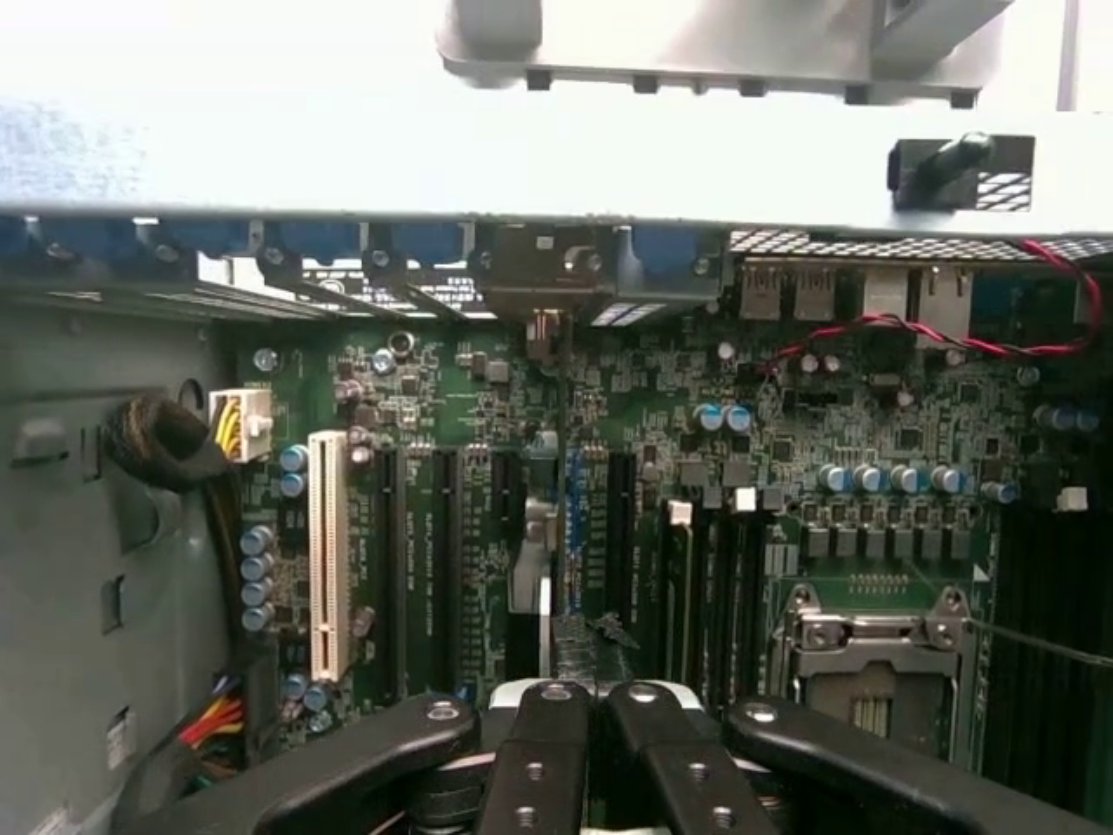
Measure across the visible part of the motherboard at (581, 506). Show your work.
Real span ~ 27.3 cm
Opposite edges: (244, 496), (999, 519)
Span in pixels = sqrt((999 - 244)**2 + (519 - 496)**2) = 755 px
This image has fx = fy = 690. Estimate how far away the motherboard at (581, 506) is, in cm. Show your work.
Distance = focal length * real span / span in pixels = 690 * 27.3 / 755 = 24.9 cm
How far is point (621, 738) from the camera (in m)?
0.098
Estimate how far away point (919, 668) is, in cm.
24.6
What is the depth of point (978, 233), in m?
0.092
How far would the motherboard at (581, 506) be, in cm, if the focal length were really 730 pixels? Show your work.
Distance = focal length * real span / span in pixels = 730 * 27.3 / 755 = 26.4 cm
